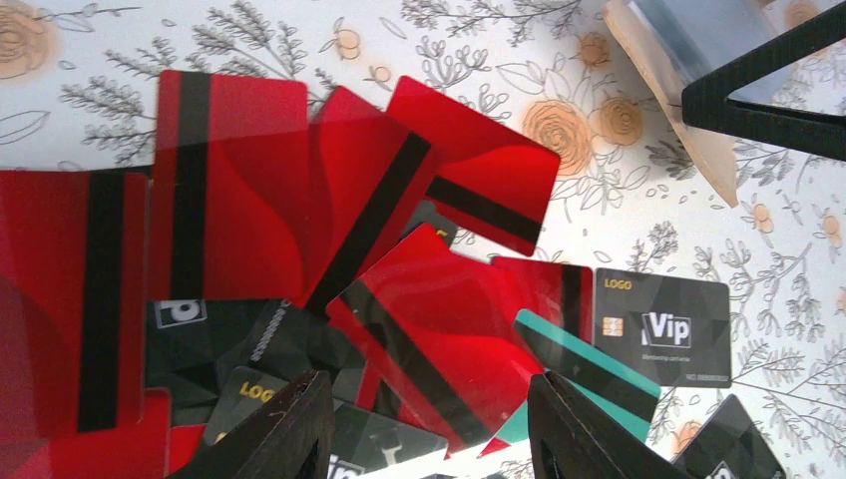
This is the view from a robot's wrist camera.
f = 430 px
Of the left or right border of the picture, which does the black card at (661, 321) sit nearer to? Answer in JSON.
Answer: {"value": "right"}
With pixel rows counted downward from the top edge, which has the larger row number, the red VIP card at (72, 214) or the black card at (661, 321)? Answer in JSON.
Answer: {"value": "the black card"}
If the robot's rightward approach in the camera view was meant to end in line with the black card at (661, 321), which error did it make, stopped short or overshot? Answer in JSON.
Answer: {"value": "stopped short"}
